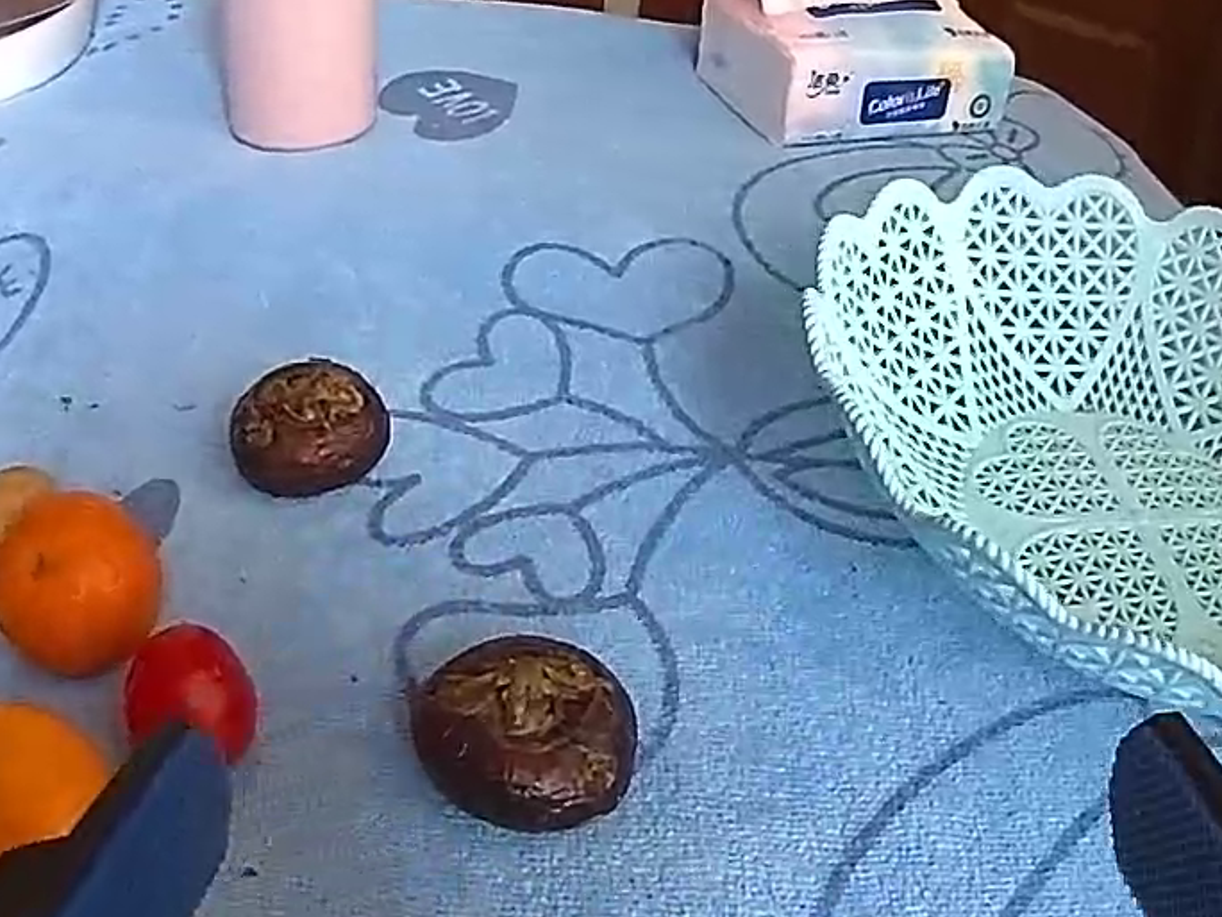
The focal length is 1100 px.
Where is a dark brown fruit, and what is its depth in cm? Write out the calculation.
Position in the image: (527, 737)
Endpoints: (411, 733), (636, 733)
Size in pixels = 636 − 411 = 225 px
True size ≈ 4.3 cm
Depth = focal length × true size ÷ size in pixels = 1100 × 4.3 ÷ 225 = 21.0 cm
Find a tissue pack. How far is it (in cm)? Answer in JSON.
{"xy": [815, 75], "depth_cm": 45.3}
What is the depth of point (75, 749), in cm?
16.8
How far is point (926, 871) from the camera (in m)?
0.200
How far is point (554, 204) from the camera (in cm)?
39.6
